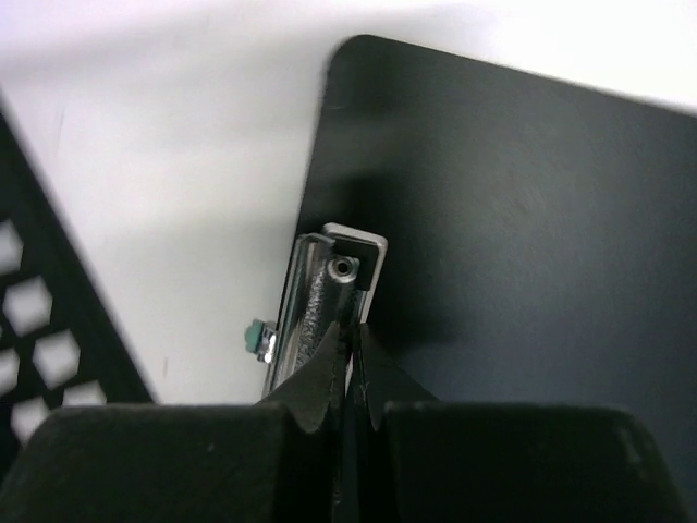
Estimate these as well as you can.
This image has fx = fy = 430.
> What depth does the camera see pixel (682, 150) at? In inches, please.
I'd say 5.0 in.
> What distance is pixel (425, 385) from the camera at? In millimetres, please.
Around 157 mm.
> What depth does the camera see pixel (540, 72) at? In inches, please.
That's 5.0 in.
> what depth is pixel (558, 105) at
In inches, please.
About 5.1 in.
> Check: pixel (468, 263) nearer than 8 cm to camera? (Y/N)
N
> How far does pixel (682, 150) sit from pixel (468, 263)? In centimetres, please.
Around 7.1 cm, point to point.
